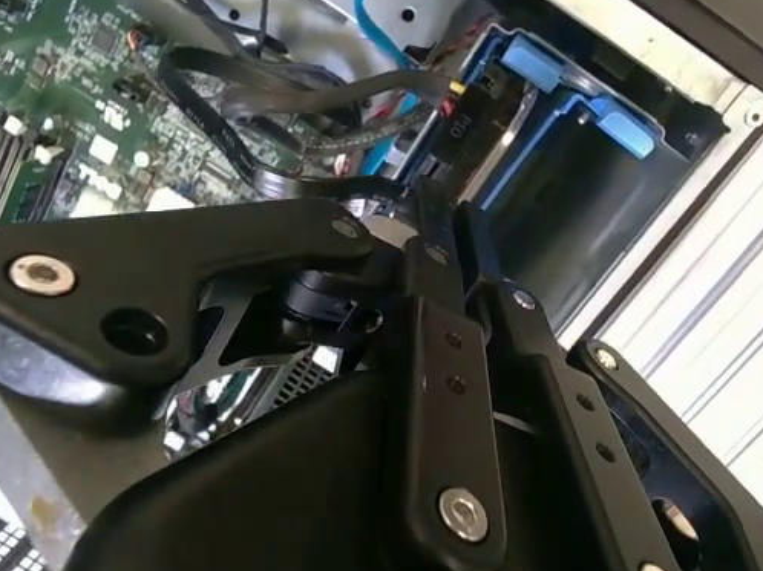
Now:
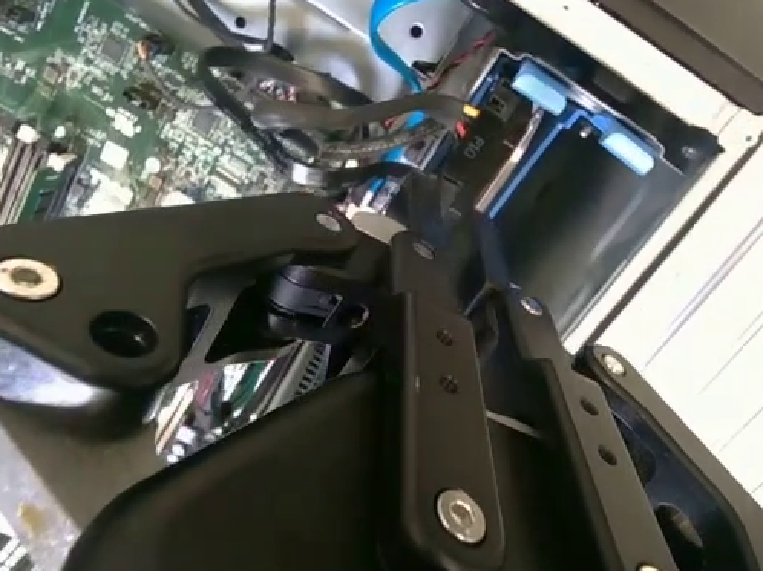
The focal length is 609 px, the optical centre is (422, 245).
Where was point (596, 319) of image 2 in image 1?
[592, 313]
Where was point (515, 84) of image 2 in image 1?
[505, 59]
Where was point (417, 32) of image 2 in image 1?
[409, 16]
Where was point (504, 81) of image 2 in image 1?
[495, 58]
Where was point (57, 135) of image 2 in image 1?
[45, 128]
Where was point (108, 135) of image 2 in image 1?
[97, 128]
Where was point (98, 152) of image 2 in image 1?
[87, 146]
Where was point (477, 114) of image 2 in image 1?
[463, 89]
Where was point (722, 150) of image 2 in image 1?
[727, 130]
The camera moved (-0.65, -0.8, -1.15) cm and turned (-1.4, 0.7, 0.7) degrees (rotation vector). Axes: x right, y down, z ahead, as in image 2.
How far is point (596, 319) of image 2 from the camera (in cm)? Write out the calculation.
In image 1: (592, 313)
Lens distortion: small
Corrected for the turn = (592, 313) rotated by (1.4, -0.7, -0.7) degrees = (584, 296)
Shift in y = 296 - 319 = -23 px
Pixels from centre = 296 - 245 = 51 px
Depth = (focal length * move down - pixels from centre * move ahead) / shift = (609 * (-0.8) - 51 * (-1.15)) / (-23) = (-487.2 - (-58.65)) / (-23) = -428.55 / (-23) = 18.6 cm
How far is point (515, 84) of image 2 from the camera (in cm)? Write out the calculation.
In image 1: (505, 59)
Lens distortion: small
Corrected for the turn = (505, 59) rotated by (1.4, -0.7, -0.7) degrees = (496, 42)
Shift in y = 42 - 84 = -42 px
Pixels from centre = 42 - 245 = -203 px
Depth = (focal length * move down - pixels from centre * move ahead) / shift = (609 * (-0.8) - (-203) * (-1.15)) / (-42) = (-487.2 - 233.45) / (-42) = -720.65 / (-42) = 17.2 cm
